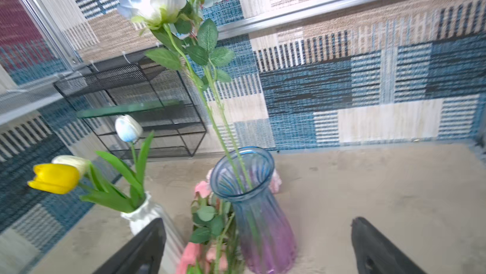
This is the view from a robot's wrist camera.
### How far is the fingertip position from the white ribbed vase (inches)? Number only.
14.0

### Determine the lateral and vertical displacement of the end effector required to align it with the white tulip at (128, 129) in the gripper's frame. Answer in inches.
left by 8.9, down by 3.2

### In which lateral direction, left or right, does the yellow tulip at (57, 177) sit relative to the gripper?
left

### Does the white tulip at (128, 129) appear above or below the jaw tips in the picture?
above

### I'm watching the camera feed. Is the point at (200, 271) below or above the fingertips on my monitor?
below

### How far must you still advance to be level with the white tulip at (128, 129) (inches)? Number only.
9.3

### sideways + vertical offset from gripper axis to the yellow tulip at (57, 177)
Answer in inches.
left by 10.0, down by 3.4

